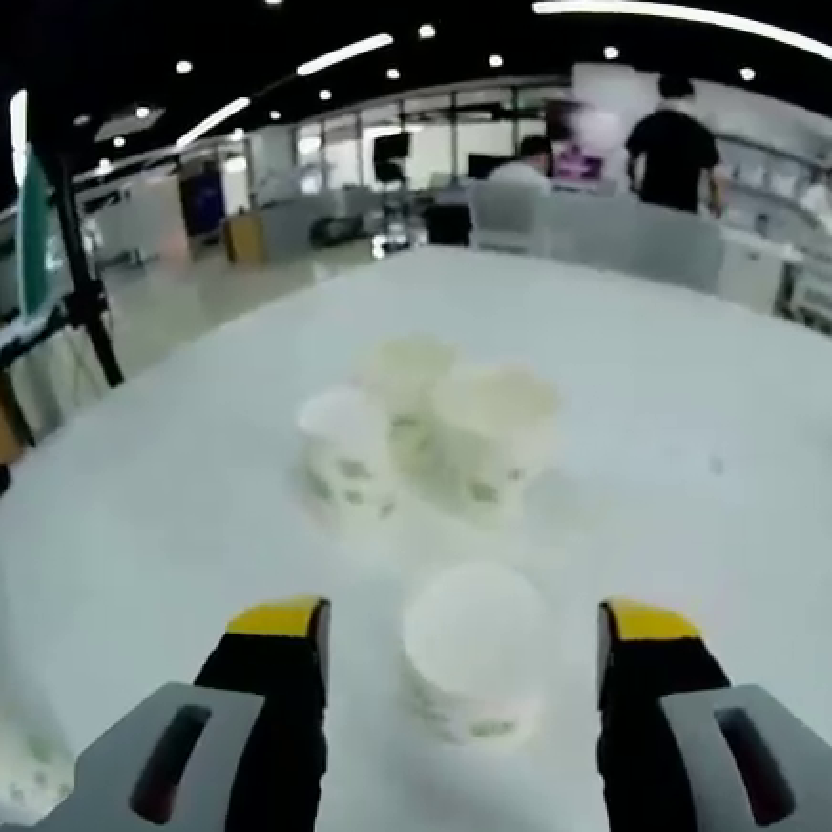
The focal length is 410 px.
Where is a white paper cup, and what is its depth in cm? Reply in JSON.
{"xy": [344, 424], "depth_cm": 21.5}
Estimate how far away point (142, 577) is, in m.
0.206
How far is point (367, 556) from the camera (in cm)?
23.7
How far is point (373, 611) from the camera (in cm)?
20.6
